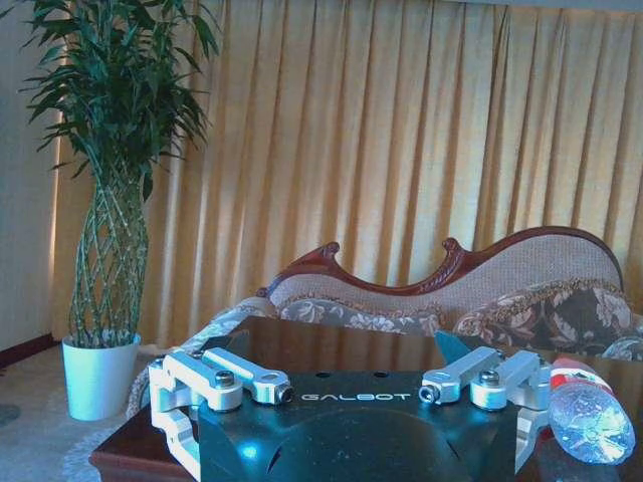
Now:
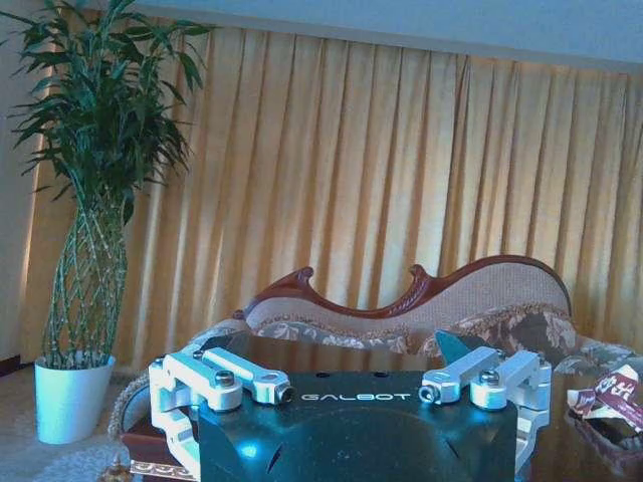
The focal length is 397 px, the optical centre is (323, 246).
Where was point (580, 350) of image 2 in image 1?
[636, 331]
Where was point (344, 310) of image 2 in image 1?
[372, 287]
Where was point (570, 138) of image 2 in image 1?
[625, 94]
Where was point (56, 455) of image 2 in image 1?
[87, 431]
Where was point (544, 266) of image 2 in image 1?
[592, 238]
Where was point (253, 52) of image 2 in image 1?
[272, 14]
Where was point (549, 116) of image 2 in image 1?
[600, 71]
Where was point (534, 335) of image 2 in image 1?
[583, 314]
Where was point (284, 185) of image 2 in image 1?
[308, 156]
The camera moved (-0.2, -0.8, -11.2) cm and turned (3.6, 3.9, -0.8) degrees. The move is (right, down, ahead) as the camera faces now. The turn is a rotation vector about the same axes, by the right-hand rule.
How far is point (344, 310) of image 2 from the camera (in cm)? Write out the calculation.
Match in image 1: (372, 287)
Lens distortion: small
Without the rotation = (372, 287) rotated by (-3.6, -3.9, 0.8) degrees = (344, 313)
Disparity in y = 313 − 310 = 3 px, too small to triangulate
Estimated depth ≈ 200.0 cm
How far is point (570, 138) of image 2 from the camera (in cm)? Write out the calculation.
Match in image 1: (625, 94)
Lens distortion: small
Without the rotation = (625, 94) rotated by (-3.6, -3.9, 0.8) degrees = (581, 132)
Disparity in x = 581 − 570 = 11 px
Pixels from centre = 581 − 323 = 258 px
Depth = (focal length × move right − pixels from centre × move ahead) ÷ disparity = (397 × (-0.2) − 258 × (-11.2)) ÷ 11 = (-79.4 − (-2889.6)) ÷ 11 = 2810.2 ÷ 11 = 255.5 cm
